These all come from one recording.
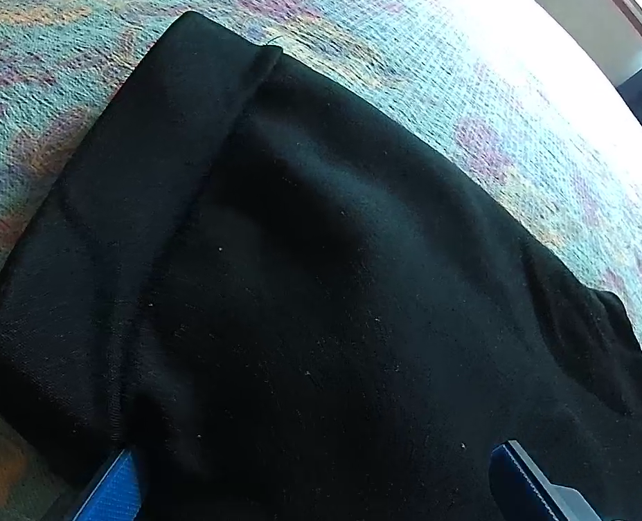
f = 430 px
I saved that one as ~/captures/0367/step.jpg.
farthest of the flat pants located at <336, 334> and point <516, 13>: point <516, 13>
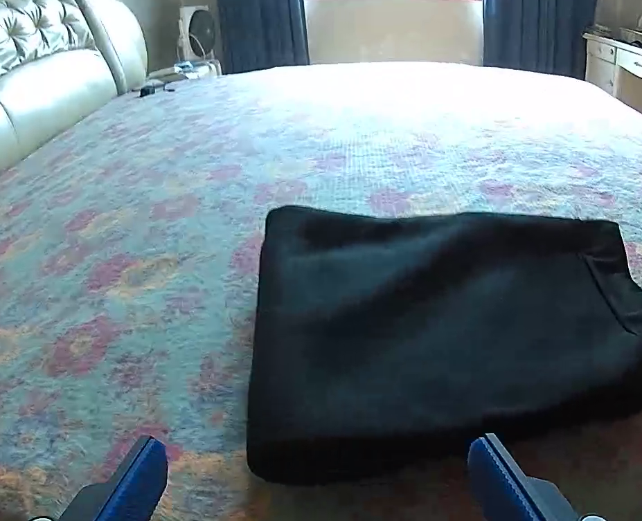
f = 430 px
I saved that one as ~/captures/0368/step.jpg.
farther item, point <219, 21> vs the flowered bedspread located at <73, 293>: point <219, 21>
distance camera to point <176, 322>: 34.4 cm
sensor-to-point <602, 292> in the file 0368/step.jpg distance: 26.9 cm
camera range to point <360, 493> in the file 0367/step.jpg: 10.9 cm
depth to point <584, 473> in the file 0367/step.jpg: 16.0 cm
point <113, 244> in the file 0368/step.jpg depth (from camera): 47.8 cm
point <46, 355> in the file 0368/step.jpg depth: 32.0 cm
